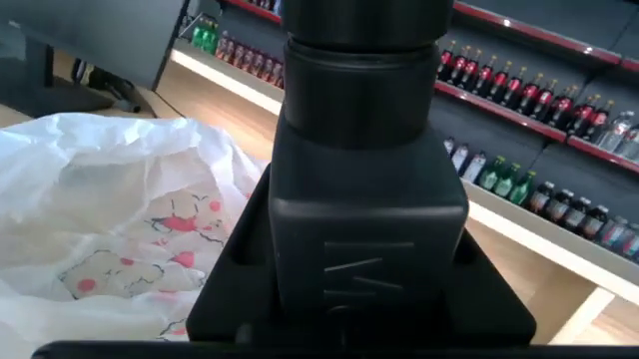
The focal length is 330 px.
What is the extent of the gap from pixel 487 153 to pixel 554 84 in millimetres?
464

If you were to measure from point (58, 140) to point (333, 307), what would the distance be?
296mm

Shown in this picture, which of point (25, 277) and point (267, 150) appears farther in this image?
point (267, 150)

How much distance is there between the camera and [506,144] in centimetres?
176.0

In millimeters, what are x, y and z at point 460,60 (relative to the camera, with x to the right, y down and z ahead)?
(774, -648, 1749)

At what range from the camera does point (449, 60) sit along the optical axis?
1751 millimetres

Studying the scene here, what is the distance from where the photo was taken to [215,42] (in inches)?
78.22

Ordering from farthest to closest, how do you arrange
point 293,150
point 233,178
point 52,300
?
point 233,178 → point 52,300 → point 293,150

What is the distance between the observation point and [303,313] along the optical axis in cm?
7.2

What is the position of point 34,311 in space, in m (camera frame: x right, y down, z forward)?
(-0.199, 0.092, 0.231)

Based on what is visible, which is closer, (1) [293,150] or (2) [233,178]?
(1) [293,150]

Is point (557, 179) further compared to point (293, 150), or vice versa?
point (557, 179)

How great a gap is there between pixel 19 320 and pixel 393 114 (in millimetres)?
282

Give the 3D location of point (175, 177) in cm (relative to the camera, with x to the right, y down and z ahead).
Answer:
(-18.8, -0.5, 43.5)

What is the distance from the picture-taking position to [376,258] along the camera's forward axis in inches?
2.45

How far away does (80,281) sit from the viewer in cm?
30.1

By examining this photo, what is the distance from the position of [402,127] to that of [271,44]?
212.7 centimetres

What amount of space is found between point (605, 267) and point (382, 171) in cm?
44.9

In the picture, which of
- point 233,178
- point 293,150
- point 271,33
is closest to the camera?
point 293,150

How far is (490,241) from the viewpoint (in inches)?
19.46

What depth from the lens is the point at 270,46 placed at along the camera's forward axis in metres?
2.009

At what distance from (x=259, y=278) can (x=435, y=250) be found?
0.127ft

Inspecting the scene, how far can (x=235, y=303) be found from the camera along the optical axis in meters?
0.069
